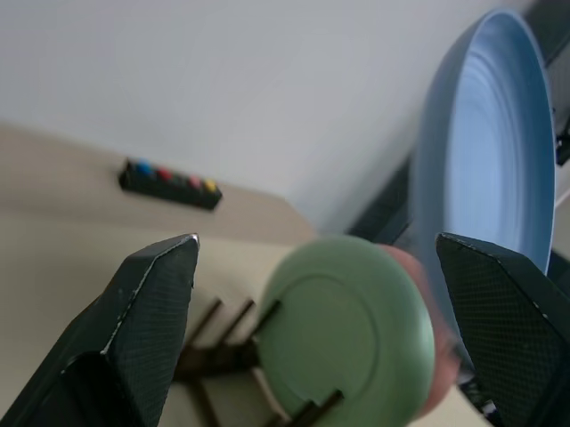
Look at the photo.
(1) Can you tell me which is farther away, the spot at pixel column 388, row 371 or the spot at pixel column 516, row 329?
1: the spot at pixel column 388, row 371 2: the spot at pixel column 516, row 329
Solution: 1
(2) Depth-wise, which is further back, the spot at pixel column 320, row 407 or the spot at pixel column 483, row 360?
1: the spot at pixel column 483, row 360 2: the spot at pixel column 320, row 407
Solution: 2
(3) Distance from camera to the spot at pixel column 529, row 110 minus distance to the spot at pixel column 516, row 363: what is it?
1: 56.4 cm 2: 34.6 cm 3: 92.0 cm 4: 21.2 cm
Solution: 4
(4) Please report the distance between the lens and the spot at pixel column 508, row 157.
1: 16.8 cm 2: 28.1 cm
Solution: 2
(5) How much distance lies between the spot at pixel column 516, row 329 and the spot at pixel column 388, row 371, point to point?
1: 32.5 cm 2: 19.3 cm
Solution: 2
